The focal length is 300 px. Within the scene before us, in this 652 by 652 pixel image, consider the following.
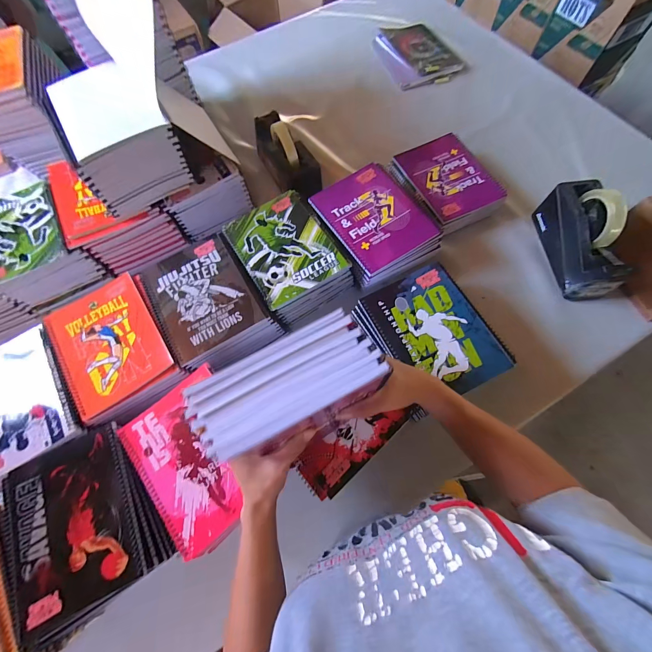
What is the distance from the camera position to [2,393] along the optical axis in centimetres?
44.3

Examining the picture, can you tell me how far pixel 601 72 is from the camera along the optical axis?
3.746 feet

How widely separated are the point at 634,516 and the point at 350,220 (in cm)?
152.4

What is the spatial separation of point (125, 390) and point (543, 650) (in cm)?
50.8

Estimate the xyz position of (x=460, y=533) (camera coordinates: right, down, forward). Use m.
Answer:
(0.106, 0.164, 0.235)

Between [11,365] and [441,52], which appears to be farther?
[441,52]

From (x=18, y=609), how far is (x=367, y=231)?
2.241ft

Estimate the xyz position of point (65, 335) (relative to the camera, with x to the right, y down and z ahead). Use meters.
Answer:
(-0.418, 0.015, 0.477)

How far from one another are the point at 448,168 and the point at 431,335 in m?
0.39

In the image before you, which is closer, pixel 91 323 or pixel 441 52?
pixel 91 323

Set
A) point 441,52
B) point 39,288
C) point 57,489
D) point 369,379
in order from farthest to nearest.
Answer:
point 441,52, point 39,288, point 57,489, point 369,379

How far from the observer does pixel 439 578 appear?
21.4 cm

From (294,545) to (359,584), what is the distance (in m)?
0.25

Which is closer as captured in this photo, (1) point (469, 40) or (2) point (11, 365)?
(2) point (11, 365)

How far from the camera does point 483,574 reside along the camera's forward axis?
0.20 m

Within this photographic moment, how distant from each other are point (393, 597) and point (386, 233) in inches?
18.60

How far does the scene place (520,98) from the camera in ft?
2.36

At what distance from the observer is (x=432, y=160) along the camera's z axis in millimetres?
617

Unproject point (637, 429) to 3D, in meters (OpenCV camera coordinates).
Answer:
(1.186, 0.395, 1.134)

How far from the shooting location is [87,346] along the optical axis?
18.45 inches

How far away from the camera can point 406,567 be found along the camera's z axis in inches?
9.23

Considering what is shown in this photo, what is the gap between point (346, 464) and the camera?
393 mm

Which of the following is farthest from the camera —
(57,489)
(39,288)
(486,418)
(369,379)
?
(39,288)
